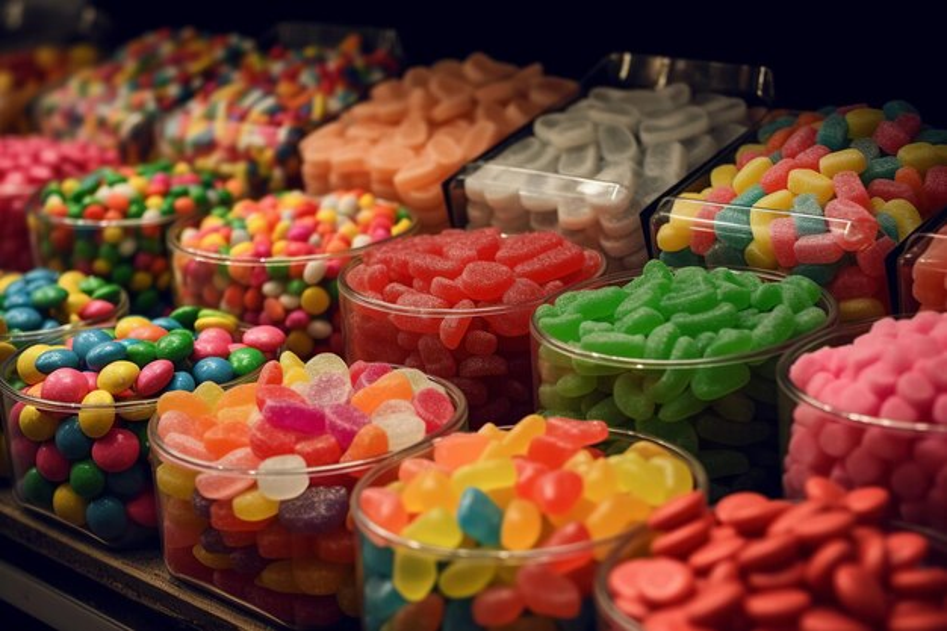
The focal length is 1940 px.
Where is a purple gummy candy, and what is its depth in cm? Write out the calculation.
Position in the image: (315, 510)
Edges: (280, 521), (347, 501)
Apparent size = √((347 − 280)² + (521 − 501)²) = 70 px
True size ≈ 3.3 cm
Distance = focal length × true size / apparent size = 1940 × 3.3 / 70 = 91.5 cm
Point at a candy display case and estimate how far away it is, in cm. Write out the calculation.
Position in the image: (613, 150)
Edges: (459, 226), (770, 74)
Apparent size = √((770 − 459)² + (226 − 74)²) = 346 px
True size ≈ 21.7 cm
Distance = focal length × true size / apparent size = 1940 × 21.7 / 346 = 121.7 cm
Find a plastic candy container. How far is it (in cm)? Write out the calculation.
Position in the image: (681, 360)
Edges: (533, 336), (775, 373)
Apparent size = √((775 − 533)² + (373 − 336)²) = 245 px
True size ≈ 12.1 cm
Distance = focal length × true size / apparent size = 1940 × 12.1 / 245 = 95.8 cm
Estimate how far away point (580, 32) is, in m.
1.407
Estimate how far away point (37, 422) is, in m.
1.068
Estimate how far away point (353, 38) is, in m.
1.545
